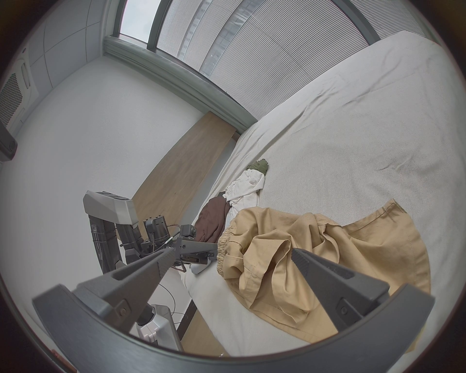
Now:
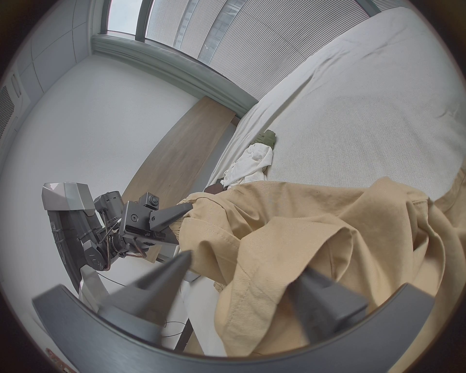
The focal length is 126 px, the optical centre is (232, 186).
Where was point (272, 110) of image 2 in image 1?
[268, 137]
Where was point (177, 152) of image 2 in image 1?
[182, 164]
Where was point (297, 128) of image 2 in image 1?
[283, 162]
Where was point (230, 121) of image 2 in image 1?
[230, 136]
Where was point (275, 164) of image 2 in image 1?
[265, 188]
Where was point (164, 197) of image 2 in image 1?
[170, 203]
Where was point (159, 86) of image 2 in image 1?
[167, 98]
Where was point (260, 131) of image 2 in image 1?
[256, 156]
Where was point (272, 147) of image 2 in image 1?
[264, 174]
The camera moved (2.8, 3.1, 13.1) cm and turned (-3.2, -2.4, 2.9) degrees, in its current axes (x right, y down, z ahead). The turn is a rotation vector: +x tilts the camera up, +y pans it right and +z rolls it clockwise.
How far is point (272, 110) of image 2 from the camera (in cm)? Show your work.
In image 1: (268, 137)
Lens distortion: too large to triangulate
Depth by eye ~ 53.3 cm
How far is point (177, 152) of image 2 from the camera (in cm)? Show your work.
In image 1: (182, 164)
Lens distortion: small
With the camera's turn undone = (182, 164) rotated by (3.2, 2.4, -2.9) degrees = (186, 160)
Disparity in x = 186 - 177 = 9 px, too small to triangulate
Depth by eye ~ 88.4 cm
